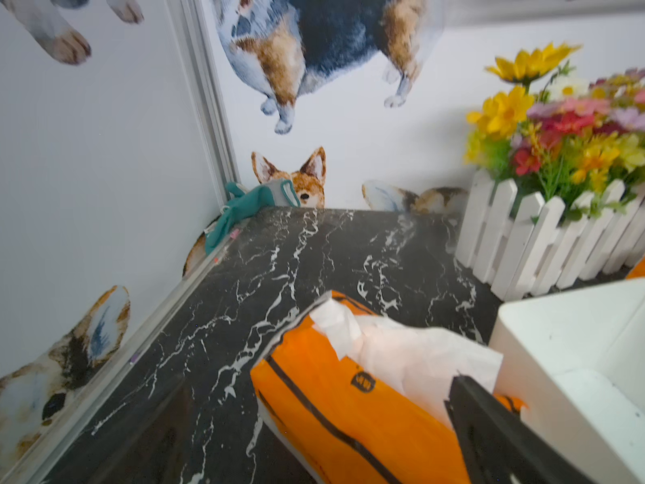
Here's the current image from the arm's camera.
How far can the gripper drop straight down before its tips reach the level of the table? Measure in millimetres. 138 mm
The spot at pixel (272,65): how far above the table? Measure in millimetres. 220 mm
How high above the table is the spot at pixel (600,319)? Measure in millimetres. 52 mm
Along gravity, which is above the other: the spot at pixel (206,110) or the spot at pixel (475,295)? the spot at pixel (206,110)
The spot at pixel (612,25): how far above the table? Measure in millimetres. 233 mm
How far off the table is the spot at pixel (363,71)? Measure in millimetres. 205 mm
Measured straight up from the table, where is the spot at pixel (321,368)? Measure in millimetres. 78 mm
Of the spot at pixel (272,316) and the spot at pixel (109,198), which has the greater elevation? the spot at pixel (109,198)
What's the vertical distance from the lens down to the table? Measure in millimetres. 232 mm
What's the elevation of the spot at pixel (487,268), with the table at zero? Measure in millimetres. 21 mm
